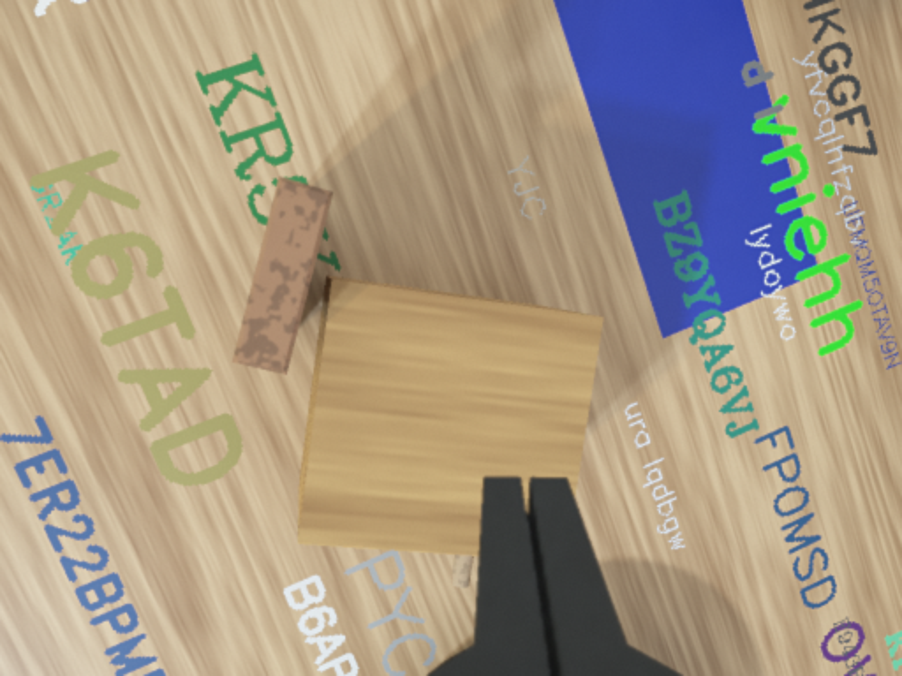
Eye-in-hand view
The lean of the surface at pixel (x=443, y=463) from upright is 90 degrees.
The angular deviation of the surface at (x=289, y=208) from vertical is 90 degrees.
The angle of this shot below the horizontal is 78 degrees.
